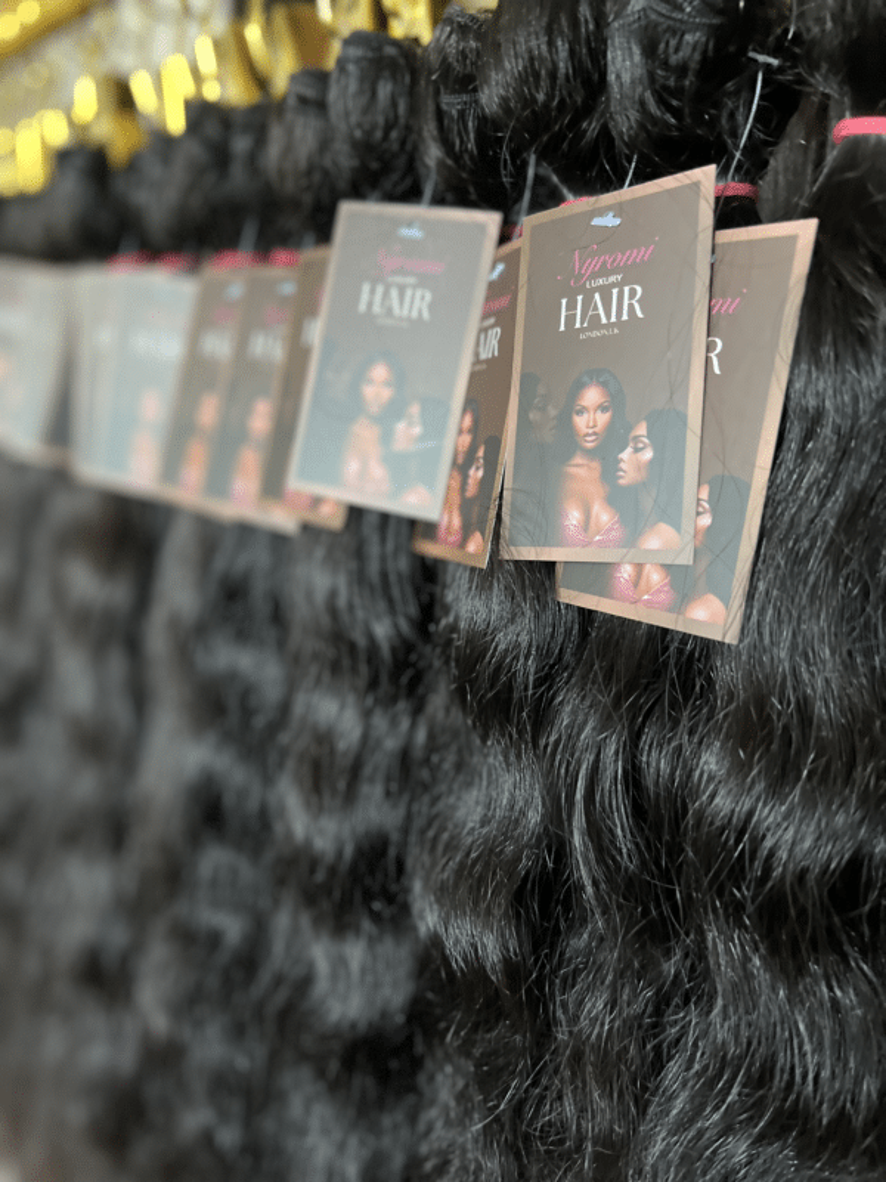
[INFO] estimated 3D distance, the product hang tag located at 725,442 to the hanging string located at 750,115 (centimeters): 7
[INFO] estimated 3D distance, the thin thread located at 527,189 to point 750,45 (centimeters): 7
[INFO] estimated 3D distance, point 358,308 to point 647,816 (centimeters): 15
